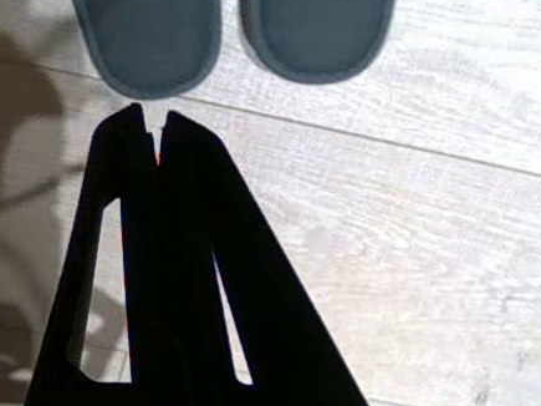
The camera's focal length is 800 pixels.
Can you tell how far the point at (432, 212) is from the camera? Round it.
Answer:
55cm.
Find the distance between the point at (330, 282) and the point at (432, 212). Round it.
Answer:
8cm.
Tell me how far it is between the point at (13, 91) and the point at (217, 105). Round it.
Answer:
13cm.
